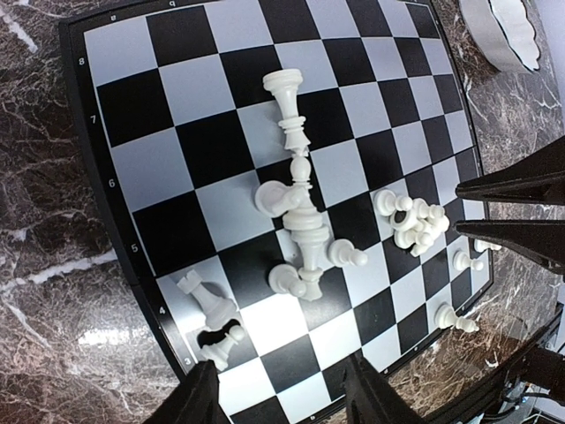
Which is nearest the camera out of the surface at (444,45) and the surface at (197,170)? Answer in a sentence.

Between the surface at (444,45) and the surface at (197,170), the one more in the foreground is the surface at (197,170).

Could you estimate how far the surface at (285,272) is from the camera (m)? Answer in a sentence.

Along the camera's viewing axis, the surface at (285,272) is 0.150 m out.

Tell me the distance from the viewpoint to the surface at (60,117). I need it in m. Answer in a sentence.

Judging by eye, the surface at (60,117) is 0.125 m from the camera.

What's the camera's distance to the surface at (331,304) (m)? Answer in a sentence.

Looking through the camera, the surface at (331,304) is about 0.169 m away.

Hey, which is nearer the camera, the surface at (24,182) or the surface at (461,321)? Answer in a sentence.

Looking at the surface at (24,182) and the surface at (461,321), what sits nearer the lens is the surface at (24,182).

